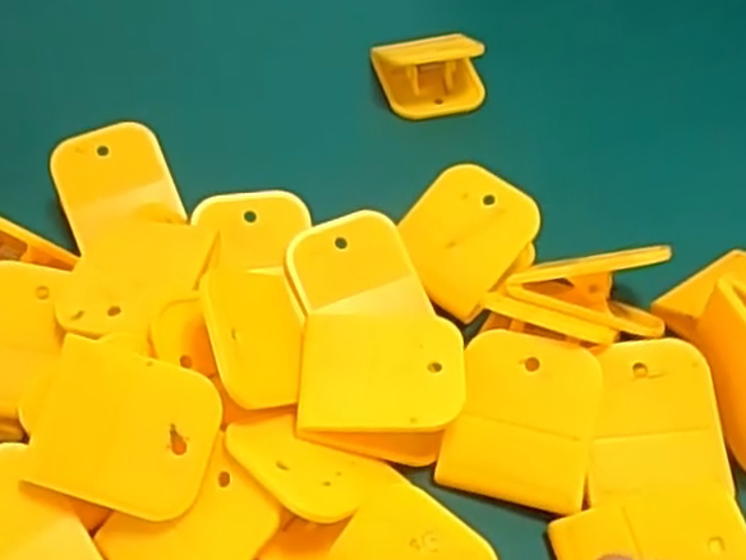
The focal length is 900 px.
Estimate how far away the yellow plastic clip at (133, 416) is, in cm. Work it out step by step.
Endpoints: (22, 403), (208, 463)
Actual size ≈ 6.1 cm
Size in pixels = √((208 - 22)² + (463 - 403)²) = 195 px
Distance = focal length × actual size / size in pixels = 900 × 6.1 / 195 = 28.2 cm
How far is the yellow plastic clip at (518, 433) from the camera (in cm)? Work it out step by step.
Endpoints: (545, 338), (504, 501)
Actual size ≈ 5.6 cm
Size in pixels = √((545 - 504)² + (501 - 338)²) = 168 px
Distance = focal length × actual size / size in pixels = 900 × 5.6 / 168 = 30.0 cm
